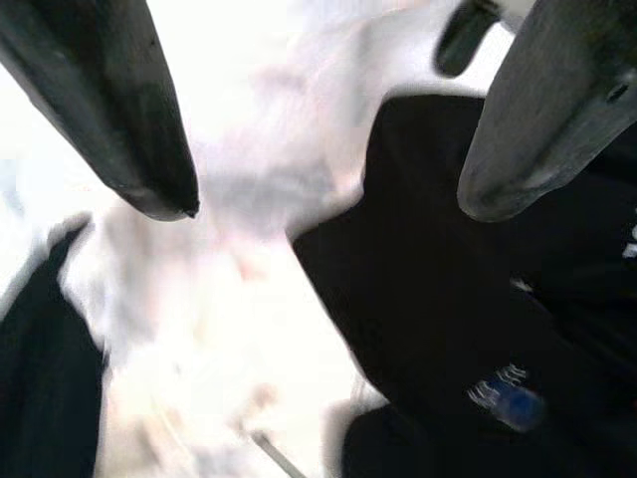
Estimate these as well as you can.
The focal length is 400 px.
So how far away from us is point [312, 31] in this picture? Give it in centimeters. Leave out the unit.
63.5
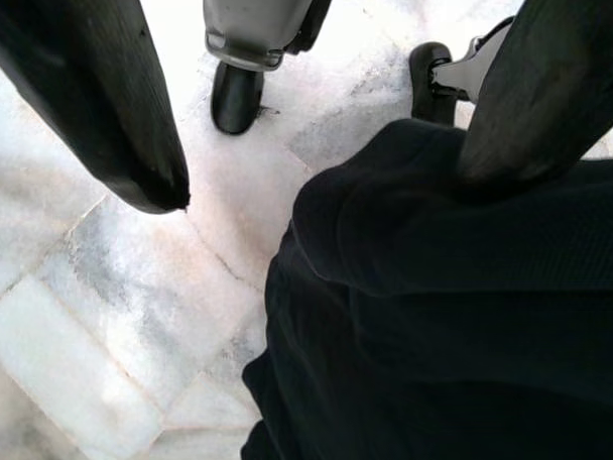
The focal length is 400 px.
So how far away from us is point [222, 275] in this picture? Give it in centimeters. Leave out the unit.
61.0
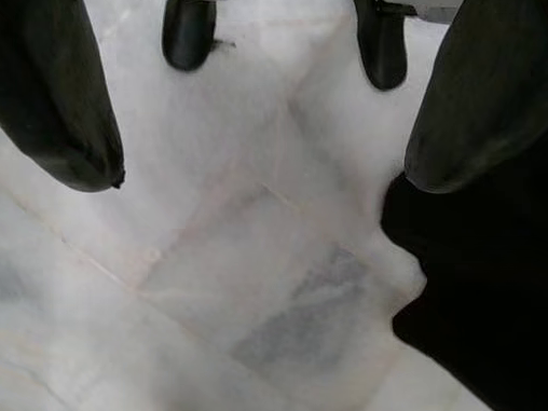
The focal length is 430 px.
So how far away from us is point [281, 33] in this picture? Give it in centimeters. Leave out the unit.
62.6
